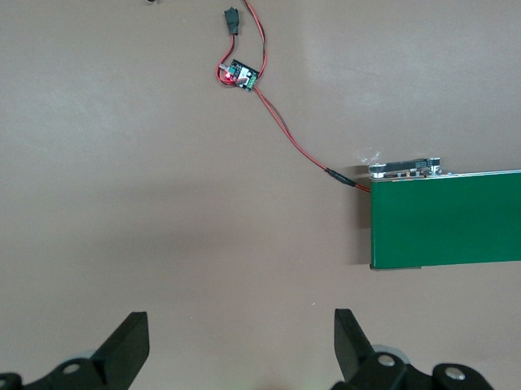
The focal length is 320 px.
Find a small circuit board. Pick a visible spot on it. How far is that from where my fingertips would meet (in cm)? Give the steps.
Where the fingertips would meet: at (243, 317), depth: about 16.4 cm
Small circuit board: at (242, 73), depth: about 52.3 cm
Forward = object depth - fingertip depth = 52.3 - 16.4 = 35.9 cm
Right of the fingertips: about -2.3 cm
Down from the fingertips: about -27.1 cm
Total distance = sqrt(forward^2 + right^2 + down^2) = sqrt(35.9^2 + (-2.3)^2 + (-27.1)^2) = 45.0 cm
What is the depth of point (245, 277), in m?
0.616
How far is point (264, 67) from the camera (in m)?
0.529
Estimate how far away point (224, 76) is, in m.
0.529
